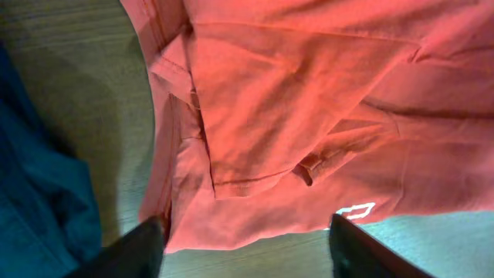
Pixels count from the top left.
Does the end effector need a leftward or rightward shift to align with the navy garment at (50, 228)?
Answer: From what I can see, left.
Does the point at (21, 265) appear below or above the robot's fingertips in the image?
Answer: In the image, the point at (21, 265) is below the robot's fingertips.
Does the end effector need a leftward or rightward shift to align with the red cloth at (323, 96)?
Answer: From what I can see, right.
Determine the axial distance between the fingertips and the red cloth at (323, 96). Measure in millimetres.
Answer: Roughly 145mm ahead of the tips.
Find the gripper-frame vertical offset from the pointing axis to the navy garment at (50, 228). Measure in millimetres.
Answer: You'd move 75mm down.
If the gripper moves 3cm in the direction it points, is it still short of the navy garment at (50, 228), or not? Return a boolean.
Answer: true
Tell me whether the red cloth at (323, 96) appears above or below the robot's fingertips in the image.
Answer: The red cloth at (323, 96) appears above the robot's fingertips in the image.
